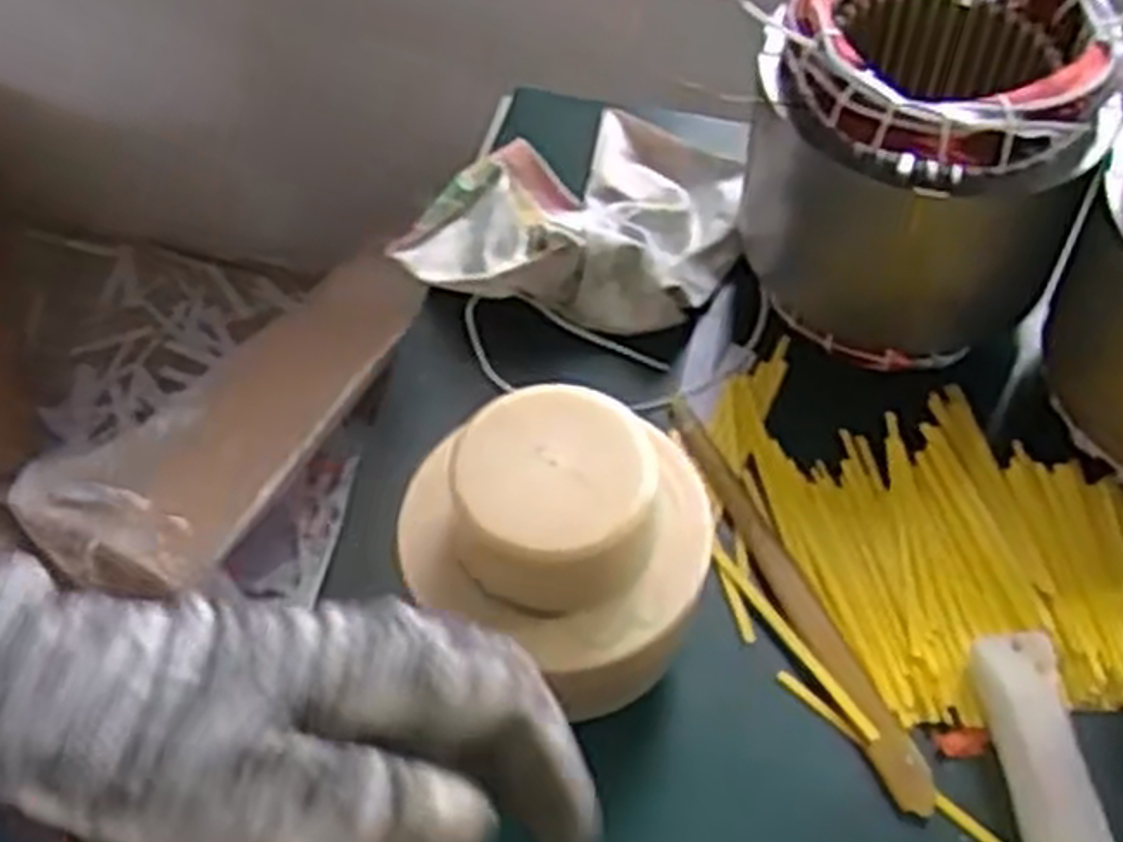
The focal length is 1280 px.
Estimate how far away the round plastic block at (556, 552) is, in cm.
45.1
